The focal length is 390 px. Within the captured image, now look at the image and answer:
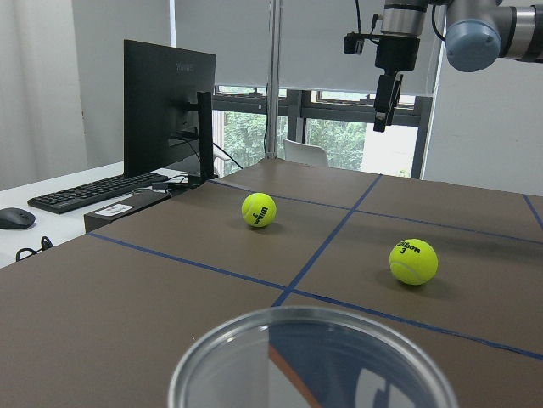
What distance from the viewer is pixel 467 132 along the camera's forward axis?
7.111 feet

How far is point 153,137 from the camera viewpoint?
1012mm

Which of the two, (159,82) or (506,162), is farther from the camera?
(506,162)

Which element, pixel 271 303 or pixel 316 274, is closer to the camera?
pixel 271 303

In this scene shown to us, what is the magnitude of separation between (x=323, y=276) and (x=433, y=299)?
0.16 metres

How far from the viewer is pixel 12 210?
981 mm

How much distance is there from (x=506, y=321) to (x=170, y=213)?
0.62 m

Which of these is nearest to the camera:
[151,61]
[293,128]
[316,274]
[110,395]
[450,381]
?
[110,395]

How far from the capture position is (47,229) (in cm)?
96.4

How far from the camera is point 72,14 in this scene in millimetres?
1928

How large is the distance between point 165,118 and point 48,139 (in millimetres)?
1504

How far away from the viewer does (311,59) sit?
2457 millimetres

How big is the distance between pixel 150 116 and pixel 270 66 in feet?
1.58

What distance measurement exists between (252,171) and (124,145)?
1.324ft

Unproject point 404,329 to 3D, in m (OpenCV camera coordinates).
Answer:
(0.164, 0.153, 0.489)

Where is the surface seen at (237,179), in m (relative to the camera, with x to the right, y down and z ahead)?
(-0.095, -0.072, 1.104)

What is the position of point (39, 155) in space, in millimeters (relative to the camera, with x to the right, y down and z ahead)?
(-1336, -290, 2260)

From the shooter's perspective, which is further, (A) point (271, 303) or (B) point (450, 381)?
(A) point (271, 303)

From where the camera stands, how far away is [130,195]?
1.24 meters

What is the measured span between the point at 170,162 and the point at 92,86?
4.248 feet

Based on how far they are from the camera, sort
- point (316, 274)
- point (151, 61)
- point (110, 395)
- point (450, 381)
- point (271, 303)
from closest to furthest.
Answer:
point (110, 395), point (450, 381), point (271, 303), point (316, 274), point (151, 61)

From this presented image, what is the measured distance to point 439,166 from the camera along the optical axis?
2.26 meters

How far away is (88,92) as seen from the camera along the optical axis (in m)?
2.08
